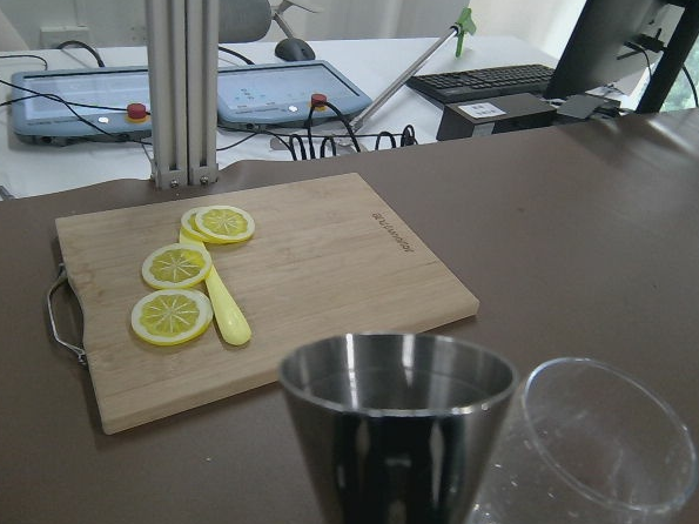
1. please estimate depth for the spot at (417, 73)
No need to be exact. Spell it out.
One thousand two hundred seventy-five millimetres
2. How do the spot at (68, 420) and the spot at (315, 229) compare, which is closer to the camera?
The spot at (68, 420)
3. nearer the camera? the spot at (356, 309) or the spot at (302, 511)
The spot at (302, 511)
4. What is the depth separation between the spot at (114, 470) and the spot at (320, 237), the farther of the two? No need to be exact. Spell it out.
One hundred ninety-five millimetres
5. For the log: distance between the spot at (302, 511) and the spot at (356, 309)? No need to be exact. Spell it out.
One hundred seventy-seven millimetres
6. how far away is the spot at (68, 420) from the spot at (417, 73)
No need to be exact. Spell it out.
One thousand one hundred fourteen millimetres
